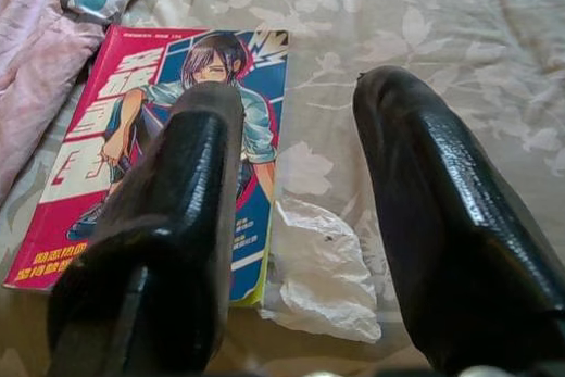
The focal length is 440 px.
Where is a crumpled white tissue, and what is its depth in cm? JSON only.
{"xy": [323, 275], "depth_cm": 23.9}
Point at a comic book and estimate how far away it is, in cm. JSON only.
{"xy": [118, 132], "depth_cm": 28.8}
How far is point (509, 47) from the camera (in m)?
0.359
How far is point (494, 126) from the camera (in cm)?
31.5
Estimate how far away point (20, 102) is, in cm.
28.7
